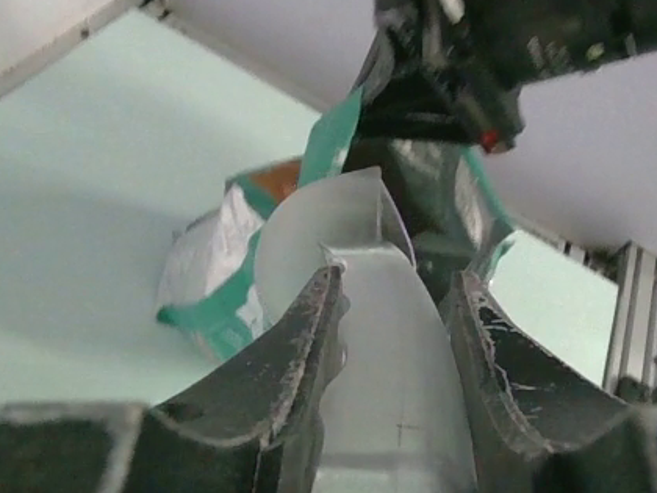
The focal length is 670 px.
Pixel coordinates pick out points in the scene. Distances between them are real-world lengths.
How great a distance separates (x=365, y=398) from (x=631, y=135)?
76.1 centimetres

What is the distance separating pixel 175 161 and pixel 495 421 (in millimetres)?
692

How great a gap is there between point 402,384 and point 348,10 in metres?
0.768

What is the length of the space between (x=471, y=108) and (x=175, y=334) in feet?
1.379

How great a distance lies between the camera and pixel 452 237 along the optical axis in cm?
33.7

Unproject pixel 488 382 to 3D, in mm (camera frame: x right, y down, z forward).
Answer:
(21, 18, 87)

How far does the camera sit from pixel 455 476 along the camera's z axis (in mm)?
100

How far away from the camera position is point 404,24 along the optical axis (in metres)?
0.247

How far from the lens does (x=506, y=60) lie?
0.261m

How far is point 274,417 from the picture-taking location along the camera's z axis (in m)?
0.074

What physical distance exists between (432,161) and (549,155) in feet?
1.792

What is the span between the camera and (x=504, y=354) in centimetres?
9.3

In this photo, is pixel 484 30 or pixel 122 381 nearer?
pixel 484 30

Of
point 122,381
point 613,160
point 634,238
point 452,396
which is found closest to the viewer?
point 452,396

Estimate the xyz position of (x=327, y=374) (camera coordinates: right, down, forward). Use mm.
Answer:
(0, 20, 107)

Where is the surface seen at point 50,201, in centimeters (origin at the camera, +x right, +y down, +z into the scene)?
(-25.9, -4.4, 67.0)

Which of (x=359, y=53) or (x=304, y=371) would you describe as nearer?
(x=304, y=371)

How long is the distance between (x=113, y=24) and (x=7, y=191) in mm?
274

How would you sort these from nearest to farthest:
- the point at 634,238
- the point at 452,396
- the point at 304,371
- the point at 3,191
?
the point at 304,371 < the point at 452,396 < the point at 3,191 < the point at 634,238

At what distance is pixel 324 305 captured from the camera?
12.0cm

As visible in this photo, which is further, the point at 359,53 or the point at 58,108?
the point at 359,53

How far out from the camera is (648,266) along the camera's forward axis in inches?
33.73

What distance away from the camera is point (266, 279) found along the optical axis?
0.689ft
